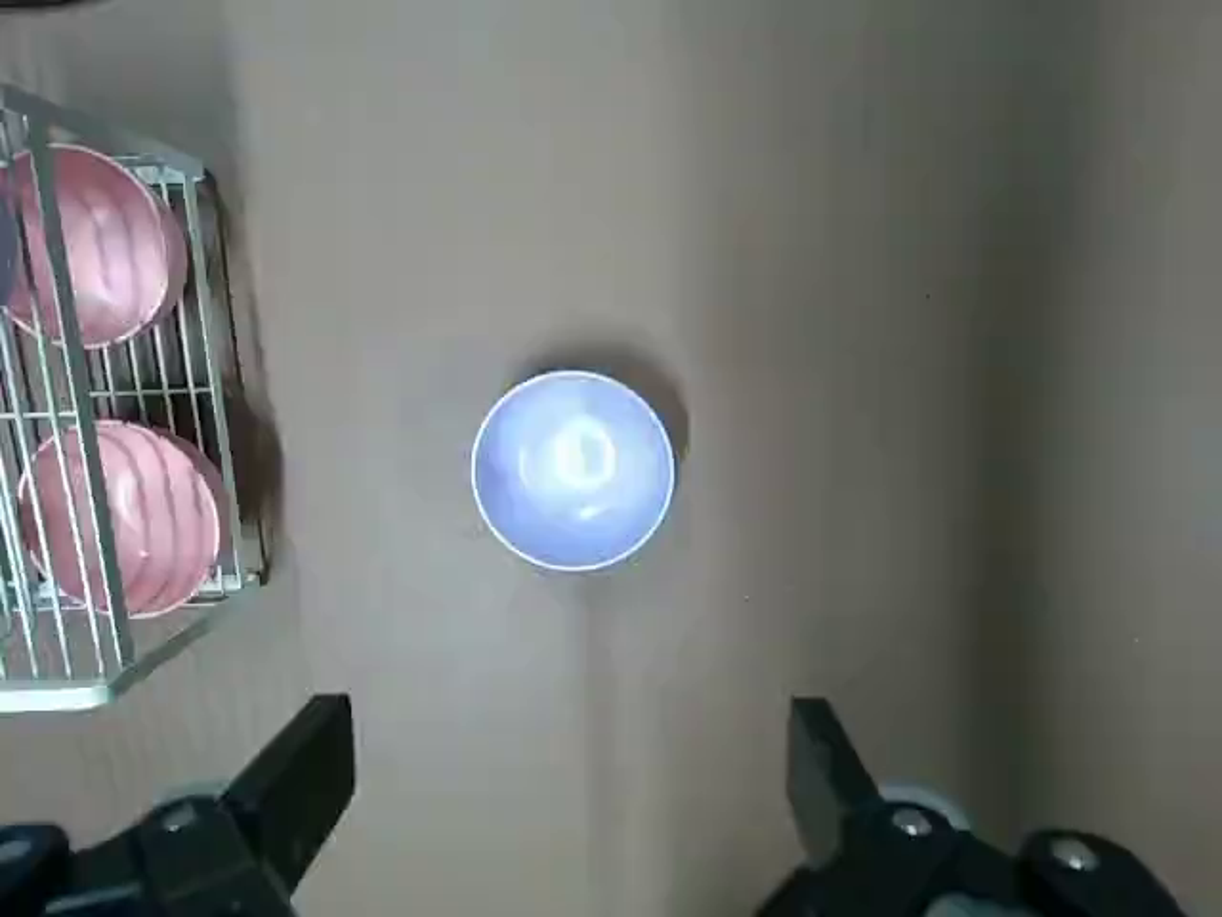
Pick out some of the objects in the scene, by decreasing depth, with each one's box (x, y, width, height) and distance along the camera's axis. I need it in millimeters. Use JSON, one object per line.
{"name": "metal dish rack", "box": [0, 86, 265, 627], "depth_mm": 567}
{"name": "blue bowl", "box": [472, 371, 204, 200], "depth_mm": 536}
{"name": "pink bowl", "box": [19, 420, 206, 199], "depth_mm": 493}
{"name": "pink bowl", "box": [8, 143, 179, 205], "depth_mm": 469}

